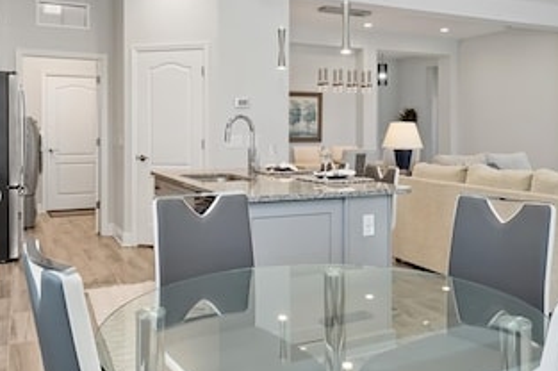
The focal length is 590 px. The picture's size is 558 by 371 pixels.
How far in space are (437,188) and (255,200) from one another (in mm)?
2131

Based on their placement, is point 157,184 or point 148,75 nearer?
point 157,184

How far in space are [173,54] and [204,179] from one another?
85.7 inches

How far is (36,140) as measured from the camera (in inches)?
305

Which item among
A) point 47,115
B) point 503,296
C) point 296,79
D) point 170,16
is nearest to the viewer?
point 503,296

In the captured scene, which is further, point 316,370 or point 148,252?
point 148,252

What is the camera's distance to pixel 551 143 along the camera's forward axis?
8710mm

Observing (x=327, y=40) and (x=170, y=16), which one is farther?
(x=327, y=40)

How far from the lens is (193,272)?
7.78 feet

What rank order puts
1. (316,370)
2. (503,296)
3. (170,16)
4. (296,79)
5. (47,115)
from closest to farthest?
(316,370) → (503,296) → (170,16) → (47,115) → (296,79)

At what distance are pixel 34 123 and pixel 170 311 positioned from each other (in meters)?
6.55

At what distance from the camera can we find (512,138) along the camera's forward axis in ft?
30.6

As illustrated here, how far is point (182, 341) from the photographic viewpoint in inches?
66.6

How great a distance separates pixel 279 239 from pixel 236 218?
652 mm

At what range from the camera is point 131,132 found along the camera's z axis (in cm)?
611

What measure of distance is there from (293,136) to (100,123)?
15.4 ft

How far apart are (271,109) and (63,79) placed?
4160 mm

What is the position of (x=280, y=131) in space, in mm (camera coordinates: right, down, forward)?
(25, -563, 6005)

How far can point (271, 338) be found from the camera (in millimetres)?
1722

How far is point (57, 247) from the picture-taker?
6.26 metres

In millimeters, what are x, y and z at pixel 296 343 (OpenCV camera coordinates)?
(52, 429, 1673)

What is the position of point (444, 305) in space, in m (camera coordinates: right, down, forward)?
(0.55, 0.39, 1.96)

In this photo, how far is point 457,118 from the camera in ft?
34.1
